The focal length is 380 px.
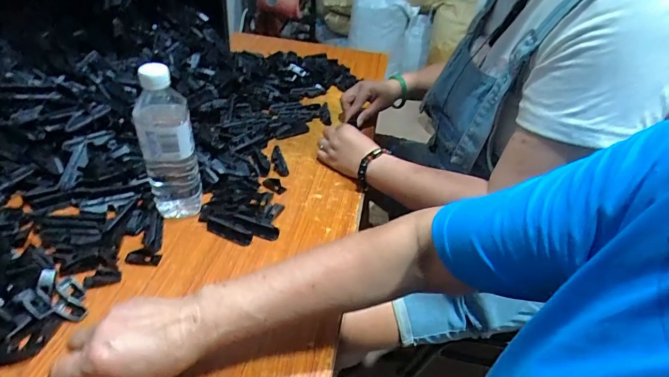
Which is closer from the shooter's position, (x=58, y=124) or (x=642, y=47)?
(x=642, y=47)

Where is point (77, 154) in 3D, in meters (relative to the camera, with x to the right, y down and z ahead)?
(-0.382, -0.051, 0.567)

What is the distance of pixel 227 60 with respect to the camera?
3.066 ft

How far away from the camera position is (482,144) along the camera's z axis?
0.562 metres

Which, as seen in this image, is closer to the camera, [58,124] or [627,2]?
[627,2]

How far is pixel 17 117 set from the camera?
0.580m

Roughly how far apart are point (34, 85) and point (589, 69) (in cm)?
80.7

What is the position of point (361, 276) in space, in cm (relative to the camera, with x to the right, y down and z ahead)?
(2.5, 8.2, 35.3)

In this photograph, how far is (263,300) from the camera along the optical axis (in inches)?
13.56

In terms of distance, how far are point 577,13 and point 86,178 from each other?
2.231 feet

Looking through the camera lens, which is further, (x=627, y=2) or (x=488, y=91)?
(x=488, y=91)

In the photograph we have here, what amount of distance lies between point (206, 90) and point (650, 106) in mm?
688

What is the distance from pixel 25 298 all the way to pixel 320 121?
1.873 ft

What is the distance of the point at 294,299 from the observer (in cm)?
34.8

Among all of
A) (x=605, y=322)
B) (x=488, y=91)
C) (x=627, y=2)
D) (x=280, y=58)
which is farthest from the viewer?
(x=280, y=58)

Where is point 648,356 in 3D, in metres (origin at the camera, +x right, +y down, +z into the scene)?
(0.156, 0.083, 0.190)

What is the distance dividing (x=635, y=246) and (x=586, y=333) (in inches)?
2.23

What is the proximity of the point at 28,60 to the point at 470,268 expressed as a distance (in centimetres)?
88.2

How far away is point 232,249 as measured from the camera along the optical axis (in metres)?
0.522

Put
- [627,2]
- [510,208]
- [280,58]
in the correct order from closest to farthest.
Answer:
[510,208] → [627,2] → [280,58]

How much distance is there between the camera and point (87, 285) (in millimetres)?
451

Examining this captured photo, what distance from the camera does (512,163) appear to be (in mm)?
484

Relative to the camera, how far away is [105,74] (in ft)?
2.454
